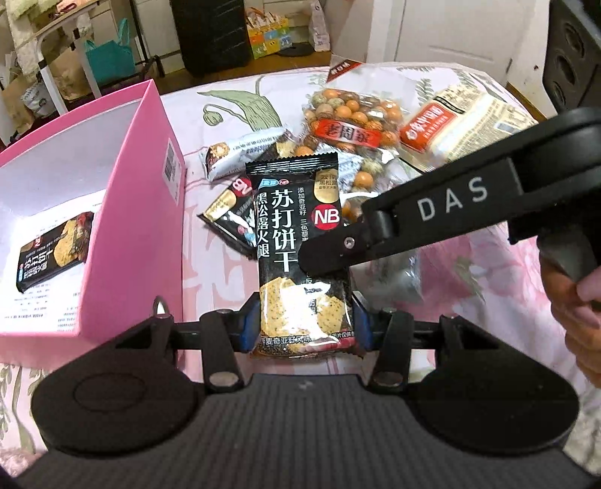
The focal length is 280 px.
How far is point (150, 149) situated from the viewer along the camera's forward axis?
0.565ft

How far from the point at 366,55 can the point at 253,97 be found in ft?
3.42

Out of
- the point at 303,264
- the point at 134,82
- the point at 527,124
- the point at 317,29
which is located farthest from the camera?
the point at 317,29

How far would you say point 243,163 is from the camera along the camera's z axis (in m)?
0.25

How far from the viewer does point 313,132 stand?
0.24 meters

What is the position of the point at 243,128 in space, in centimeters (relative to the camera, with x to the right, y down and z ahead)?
(-6.8, -11.9, 30.1)

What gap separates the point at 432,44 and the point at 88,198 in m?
1.45

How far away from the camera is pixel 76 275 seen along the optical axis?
201mm

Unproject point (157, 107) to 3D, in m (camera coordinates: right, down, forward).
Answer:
(-0.118, -0.102, 0.189)

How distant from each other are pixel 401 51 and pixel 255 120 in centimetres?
115.7

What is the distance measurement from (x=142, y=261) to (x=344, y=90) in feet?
0.78

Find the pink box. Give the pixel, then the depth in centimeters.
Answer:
(150,196), 16.8 centimeters

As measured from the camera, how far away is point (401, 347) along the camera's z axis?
0.245ft

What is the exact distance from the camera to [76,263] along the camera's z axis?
20.5cm

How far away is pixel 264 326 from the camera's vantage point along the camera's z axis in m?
0.14

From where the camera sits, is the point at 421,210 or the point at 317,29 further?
the point at 317,29

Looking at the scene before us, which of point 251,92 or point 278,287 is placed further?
point 251,92

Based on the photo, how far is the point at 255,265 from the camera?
0.21 meters
